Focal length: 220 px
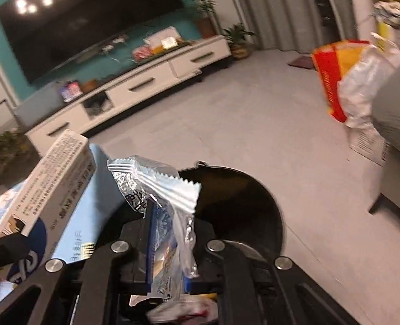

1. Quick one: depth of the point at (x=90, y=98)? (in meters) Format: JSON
{"value_m": 1.64}
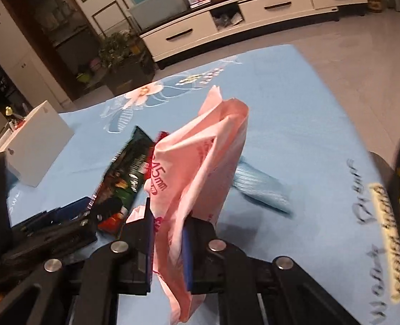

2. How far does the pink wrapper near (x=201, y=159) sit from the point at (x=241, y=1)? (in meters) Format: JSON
{"value_m": 1.72}
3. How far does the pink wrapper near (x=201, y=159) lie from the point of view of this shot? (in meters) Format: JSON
{"value_m": 0.09}
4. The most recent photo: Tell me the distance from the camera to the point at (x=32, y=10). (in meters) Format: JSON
{"value_m": 1.72}
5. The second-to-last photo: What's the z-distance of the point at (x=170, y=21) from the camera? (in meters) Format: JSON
{"value_m": 1.81}
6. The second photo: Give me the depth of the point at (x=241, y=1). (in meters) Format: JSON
{"value_m": 1.30}
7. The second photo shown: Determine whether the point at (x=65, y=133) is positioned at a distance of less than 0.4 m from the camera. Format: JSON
{"value": false}
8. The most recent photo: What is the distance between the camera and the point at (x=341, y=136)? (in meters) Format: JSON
{"value_m": 0.20}
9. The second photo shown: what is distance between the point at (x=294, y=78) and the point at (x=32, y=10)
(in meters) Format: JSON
{"value_m": 3.27}
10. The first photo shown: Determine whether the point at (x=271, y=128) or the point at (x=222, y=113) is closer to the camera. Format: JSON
{"value": "point at (x=271, y=128)"}
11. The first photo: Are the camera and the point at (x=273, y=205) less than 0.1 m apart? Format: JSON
{"value": false}
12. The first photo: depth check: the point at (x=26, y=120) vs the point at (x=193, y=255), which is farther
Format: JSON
{"value": "point at (x=26, y=120)"}
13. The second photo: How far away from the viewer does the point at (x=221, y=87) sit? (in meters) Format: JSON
{"value_m": 0.36}
